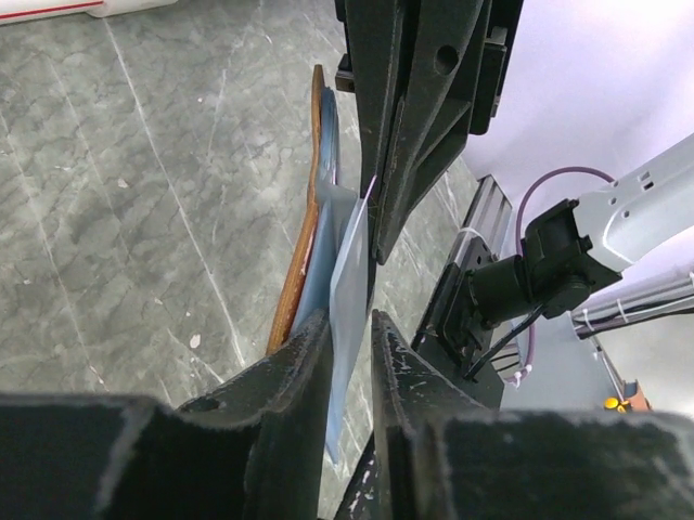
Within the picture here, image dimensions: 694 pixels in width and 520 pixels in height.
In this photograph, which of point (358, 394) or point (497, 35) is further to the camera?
point (358, 394)

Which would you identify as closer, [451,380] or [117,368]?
[117,368]

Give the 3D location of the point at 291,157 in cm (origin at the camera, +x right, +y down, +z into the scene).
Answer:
(-4.4, -8.2, 38.0)

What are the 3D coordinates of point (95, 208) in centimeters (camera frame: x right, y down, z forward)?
(-12.8, -2.6, 24.5)

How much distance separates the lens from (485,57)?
0.188 metres

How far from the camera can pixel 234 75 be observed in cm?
36.8

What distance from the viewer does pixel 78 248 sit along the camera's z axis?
9.13 inches

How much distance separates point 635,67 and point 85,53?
621 mm

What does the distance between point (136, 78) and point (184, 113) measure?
0.111 ft

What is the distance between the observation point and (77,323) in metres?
0.219

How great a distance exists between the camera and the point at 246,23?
406 mm

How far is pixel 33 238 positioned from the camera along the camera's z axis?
219 millimetres

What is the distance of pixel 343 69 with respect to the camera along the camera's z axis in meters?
0.229

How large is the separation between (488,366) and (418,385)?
1.401ft

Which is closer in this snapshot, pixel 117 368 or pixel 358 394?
pixel 117 368

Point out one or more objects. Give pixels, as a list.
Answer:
- brown cover (295, 271)

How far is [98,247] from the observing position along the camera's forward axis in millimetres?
239

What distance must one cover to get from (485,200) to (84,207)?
1.795 feet
